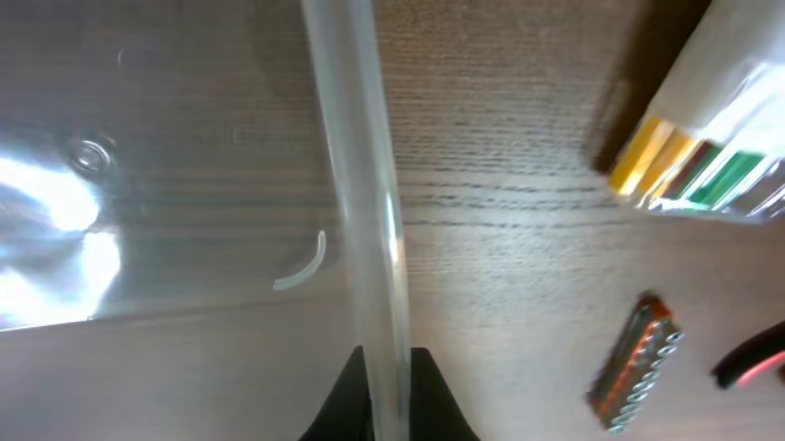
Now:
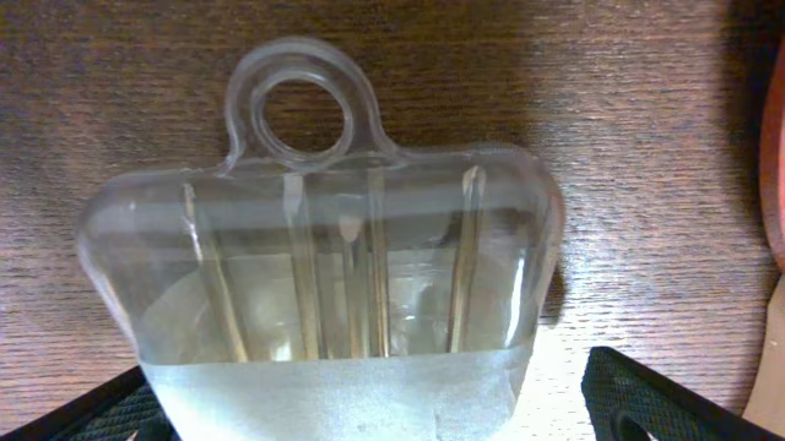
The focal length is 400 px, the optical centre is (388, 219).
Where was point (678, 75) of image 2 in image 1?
out of view
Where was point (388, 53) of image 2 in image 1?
out of view
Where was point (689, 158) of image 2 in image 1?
out of view
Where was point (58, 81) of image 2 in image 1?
out of view
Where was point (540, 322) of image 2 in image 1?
out of view
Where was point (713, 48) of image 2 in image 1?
out of view
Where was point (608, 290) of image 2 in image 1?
out of view
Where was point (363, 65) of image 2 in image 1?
out of view
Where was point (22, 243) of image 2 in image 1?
out of view
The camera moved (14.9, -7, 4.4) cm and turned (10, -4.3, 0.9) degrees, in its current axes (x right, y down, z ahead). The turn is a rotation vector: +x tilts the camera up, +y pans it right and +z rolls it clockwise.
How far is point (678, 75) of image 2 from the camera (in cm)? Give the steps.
Match in image 1: out of view, so can't triangulate
Estimated depth ≈ 8.0 cm
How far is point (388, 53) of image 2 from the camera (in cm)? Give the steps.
Match in image 1: out of view, so can't triangulate
Estimated depth ≈ 7.5 cm
